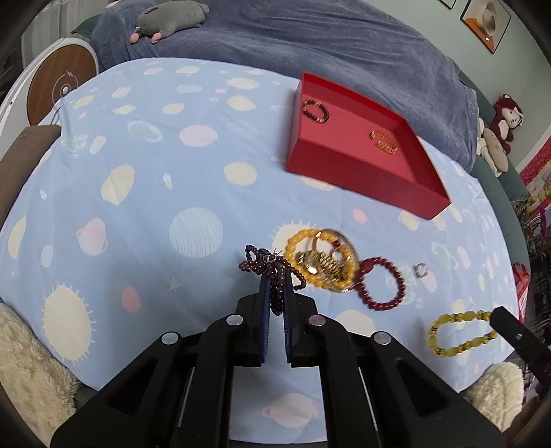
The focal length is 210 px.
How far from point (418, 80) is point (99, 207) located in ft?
4.947

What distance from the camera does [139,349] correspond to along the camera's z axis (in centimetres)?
10.8

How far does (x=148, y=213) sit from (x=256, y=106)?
0.230 m

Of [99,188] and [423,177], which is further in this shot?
[423,177]

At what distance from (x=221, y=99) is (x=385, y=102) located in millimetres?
811

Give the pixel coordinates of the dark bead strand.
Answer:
[272, 272]

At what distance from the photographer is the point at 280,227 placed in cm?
19.1

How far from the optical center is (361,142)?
31.5 centimetres

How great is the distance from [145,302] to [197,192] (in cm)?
10.8

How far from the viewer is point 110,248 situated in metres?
0.136

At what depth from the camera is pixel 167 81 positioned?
0.288m

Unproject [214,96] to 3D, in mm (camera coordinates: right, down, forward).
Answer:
(-98, -203, 283)

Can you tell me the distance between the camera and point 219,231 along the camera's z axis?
0.173 metres

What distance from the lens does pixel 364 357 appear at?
0.063m

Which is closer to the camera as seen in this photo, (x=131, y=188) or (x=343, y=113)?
(x=131, y=188)

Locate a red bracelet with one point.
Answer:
[381, 283]

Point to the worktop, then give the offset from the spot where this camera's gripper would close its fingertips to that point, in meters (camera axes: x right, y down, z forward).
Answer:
[138, 179], offset (-0.137, -0.079, 0.046)

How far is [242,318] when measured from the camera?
80 mm

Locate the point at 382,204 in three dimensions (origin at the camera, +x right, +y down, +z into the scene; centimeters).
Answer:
(13.5, -2.5, 24.6)

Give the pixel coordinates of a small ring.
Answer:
(420, 271)

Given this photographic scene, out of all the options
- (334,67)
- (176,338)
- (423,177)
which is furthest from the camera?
(334,67)
